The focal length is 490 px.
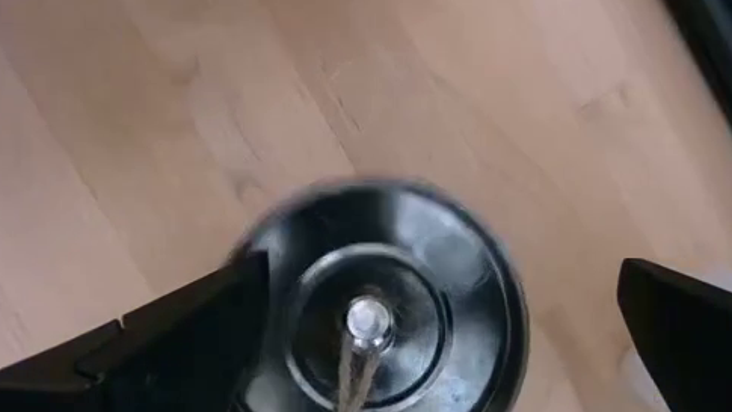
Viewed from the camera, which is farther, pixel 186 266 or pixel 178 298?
pixel 186 266

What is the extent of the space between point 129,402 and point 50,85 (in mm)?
174

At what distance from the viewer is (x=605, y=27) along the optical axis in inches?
8.25

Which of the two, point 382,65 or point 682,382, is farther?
point 382,65

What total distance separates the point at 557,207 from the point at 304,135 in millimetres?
112

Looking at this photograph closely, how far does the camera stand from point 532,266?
207 mm

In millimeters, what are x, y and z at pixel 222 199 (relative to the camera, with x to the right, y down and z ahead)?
(-57, -3, 198)

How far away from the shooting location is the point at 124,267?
196 millimetres

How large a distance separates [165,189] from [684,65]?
23.1 cm

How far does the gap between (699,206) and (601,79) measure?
7.3 cm

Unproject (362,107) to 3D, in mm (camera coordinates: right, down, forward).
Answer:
(-1, -41, 202)

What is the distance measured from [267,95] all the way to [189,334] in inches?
5.40

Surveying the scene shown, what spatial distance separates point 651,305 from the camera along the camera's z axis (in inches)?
3.62

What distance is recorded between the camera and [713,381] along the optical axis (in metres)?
0.08

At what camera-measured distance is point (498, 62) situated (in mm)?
206

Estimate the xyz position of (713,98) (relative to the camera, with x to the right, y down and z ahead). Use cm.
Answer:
(15.8, -4.9, 21.2)

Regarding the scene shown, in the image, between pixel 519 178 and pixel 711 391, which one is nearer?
pixel 711 391

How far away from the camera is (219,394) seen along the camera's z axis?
0.295ft

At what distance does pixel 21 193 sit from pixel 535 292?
0.21 m

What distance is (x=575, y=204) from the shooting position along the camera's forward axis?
208 mm

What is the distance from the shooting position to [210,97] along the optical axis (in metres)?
0.20
